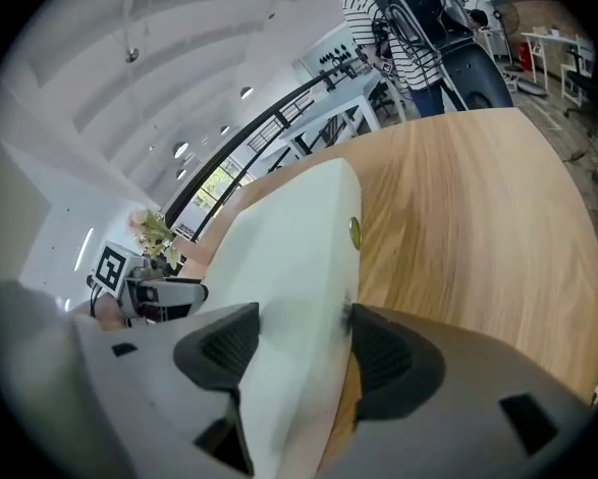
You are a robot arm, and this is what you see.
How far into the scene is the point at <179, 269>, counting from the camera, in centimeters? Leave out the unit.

199.9

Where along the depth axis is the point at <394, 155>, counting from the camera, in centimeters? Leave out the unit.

18.6

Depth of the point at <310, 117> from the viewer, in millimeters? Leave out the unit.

988

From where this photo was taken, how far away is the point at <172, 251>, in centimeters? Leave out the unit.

39.5

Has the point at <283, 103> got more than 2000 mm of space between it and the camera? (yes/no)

No

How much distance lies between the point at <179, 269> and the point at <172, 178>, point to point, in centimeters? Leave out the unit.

579.4

